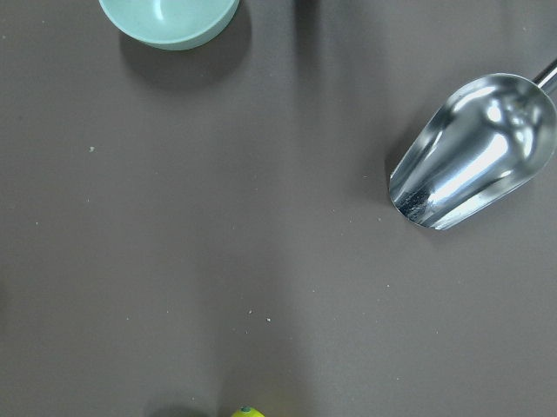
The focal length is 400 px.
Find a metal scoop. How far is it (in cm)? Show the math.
Location: (490, 138)
Opposite edges: (451, 94), (511, 190)
Size in the image = sqrt((511 - 451)**2 + (190 - 94)**2) = 113 px
Actual size ~ 10.0 cm
Depth = focal length * actual size / size in the image = 400 * 10.0 / 113 = 35.4 cm
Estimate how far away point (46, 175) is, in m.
0.416
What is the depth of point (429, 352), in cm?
37.8
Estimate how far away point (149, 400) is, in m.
0.399
